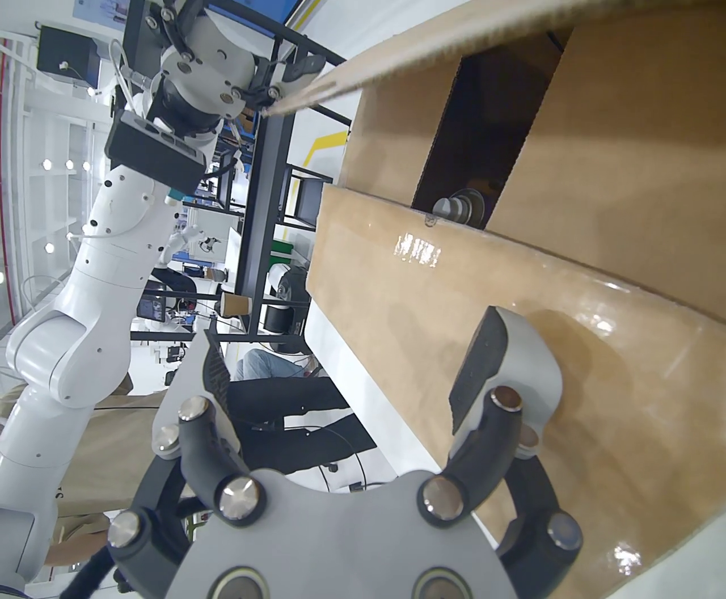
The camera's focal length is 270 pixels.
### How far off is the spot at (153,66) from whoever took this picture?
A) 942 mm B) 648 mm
B) 648 mm

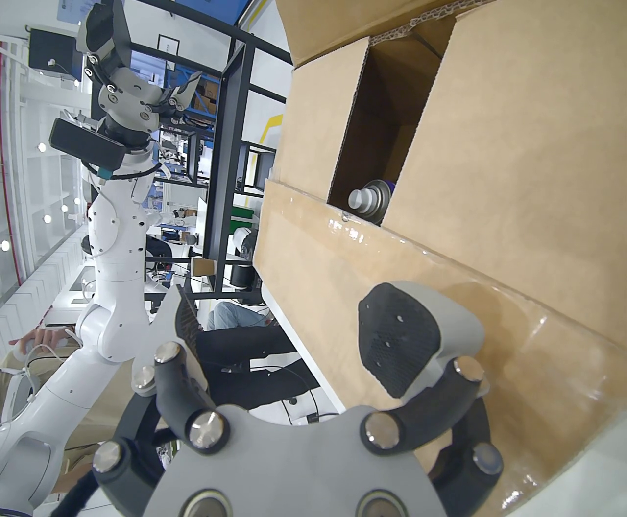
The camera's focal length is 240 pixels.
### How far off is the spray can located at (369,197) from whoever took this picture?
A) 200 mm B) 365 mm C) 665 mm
A) 200 mm

